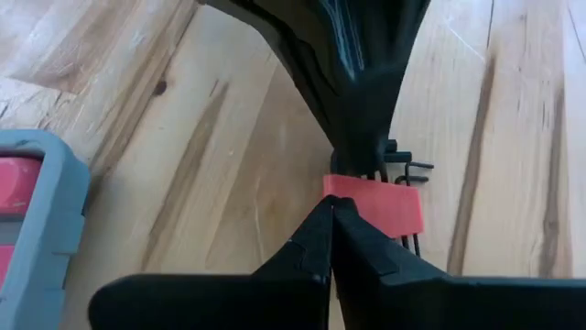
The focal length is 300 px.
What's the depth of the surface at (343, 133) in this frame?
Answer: ~9.3 centimetres.
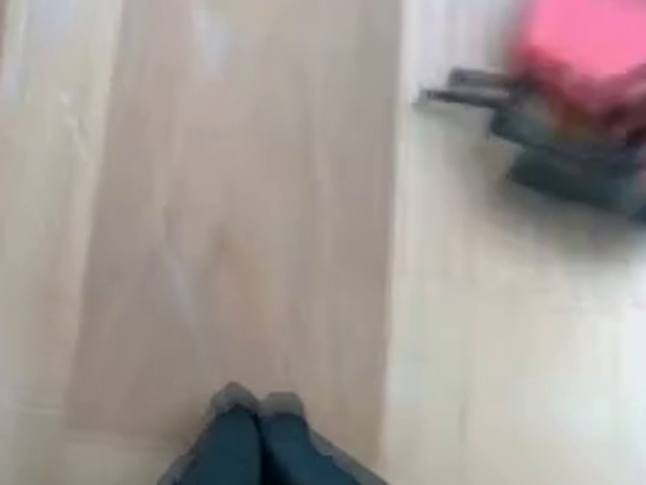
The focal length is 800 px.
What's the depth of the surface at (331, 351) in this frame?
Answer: ~11.3 centimetres.
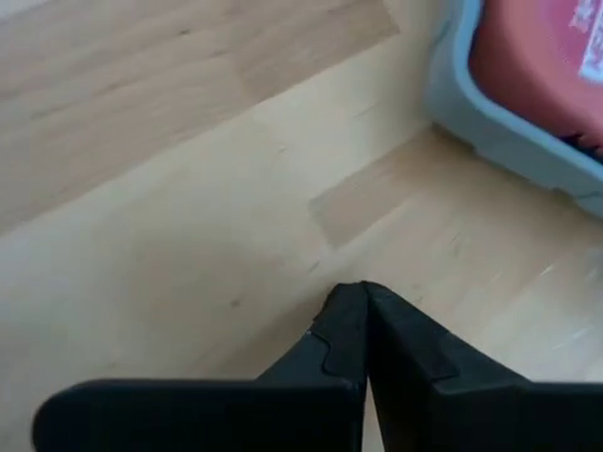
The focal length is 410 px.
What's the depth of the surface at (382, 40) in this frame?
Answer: ~11.9 centimetres.
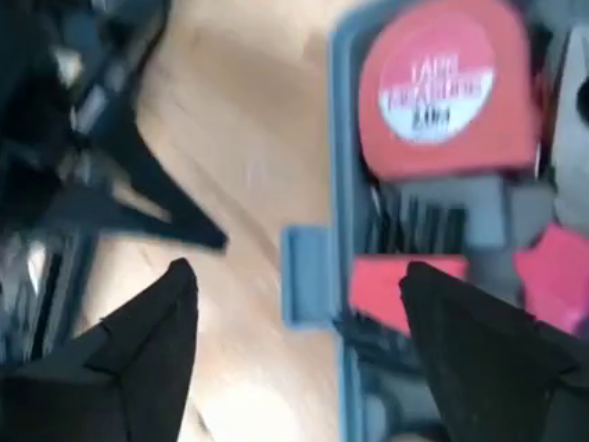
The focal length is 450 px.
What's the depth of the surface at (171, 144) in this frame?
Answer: ~32.7 centimetres.
